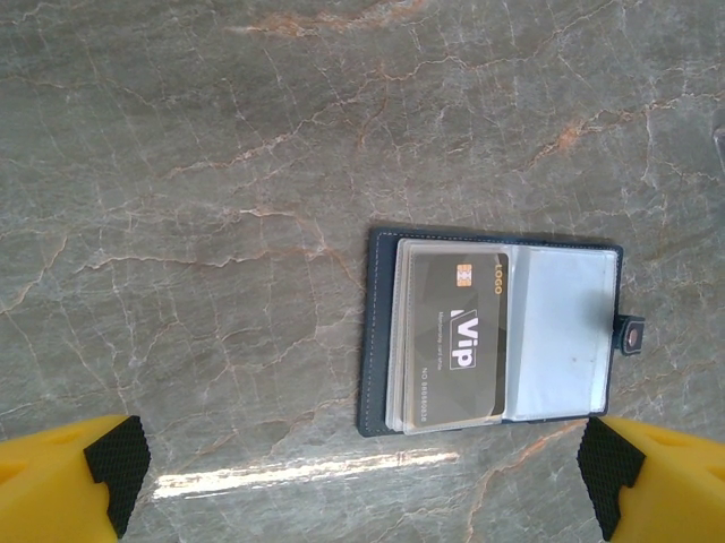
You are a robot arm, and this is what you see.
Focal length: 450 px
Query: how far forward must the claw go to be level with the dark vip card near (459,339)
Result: 119 mm.
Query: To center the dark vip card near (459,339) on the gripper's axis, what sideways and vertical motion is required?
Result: 49 mm to the right / 57 mm down.
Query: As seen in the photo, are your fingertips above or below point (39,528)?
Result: Above.
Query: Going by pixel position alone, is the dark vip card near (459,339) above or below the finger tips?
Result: Above.
